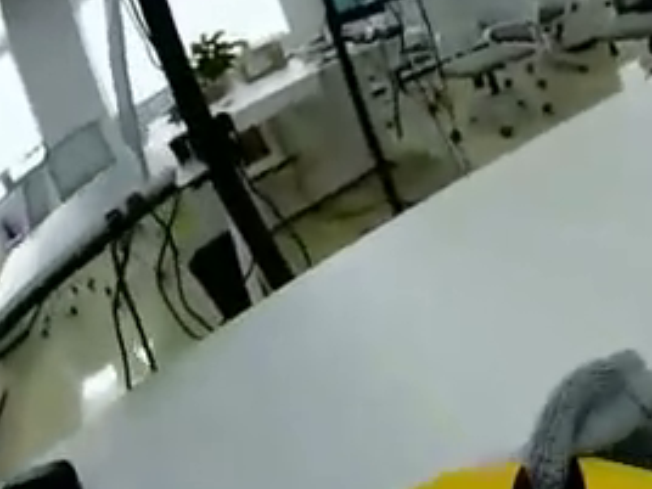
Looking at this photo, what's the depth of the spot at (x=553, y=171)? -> 403 mm
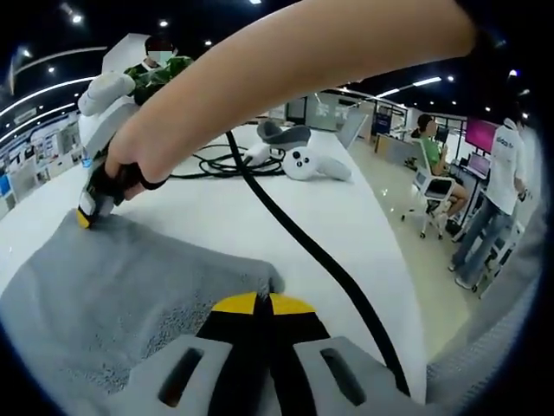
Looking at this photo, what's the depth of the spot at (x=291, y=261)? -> 160 mm
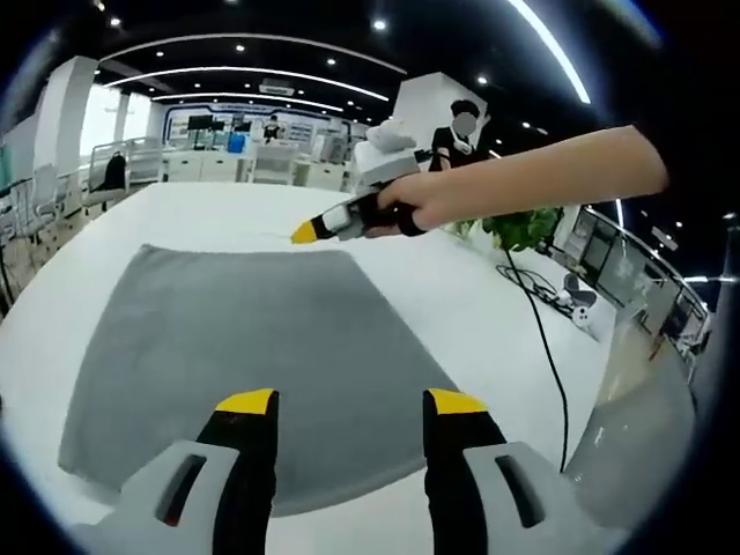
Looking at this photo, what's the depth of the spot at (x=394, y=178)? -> 254 mm
